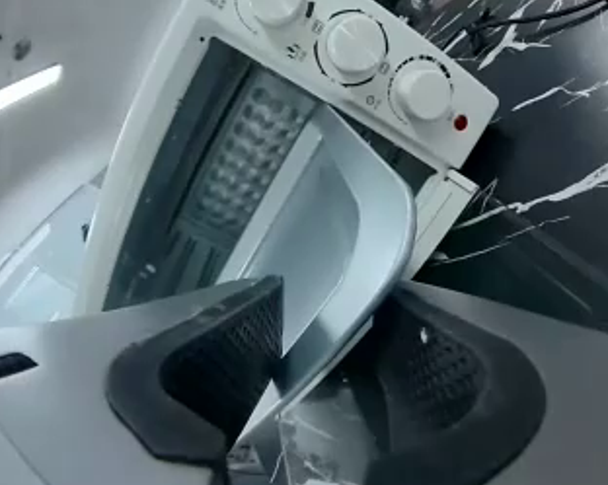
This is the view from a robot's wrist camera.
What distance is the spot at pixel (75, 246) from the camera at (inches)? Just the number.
104.9

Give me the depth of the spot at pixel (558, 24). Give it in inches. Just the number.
6.3

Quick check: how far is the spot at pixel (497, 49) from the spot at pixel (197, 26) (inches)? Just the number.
12.1

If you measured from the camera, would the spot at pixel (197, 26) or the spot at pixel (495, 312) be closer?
spot at pixel (495, 312)

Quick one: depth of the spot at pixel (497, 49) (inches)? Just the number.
9.2

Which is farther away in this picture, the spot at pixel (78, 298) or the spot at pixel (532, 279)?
spot at pixel (78, 298)

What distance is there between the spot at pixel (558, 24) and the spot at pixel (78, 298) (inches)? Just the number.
20.9

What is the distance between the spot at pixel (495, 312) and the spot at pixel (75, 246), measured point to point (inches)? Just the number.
137.0

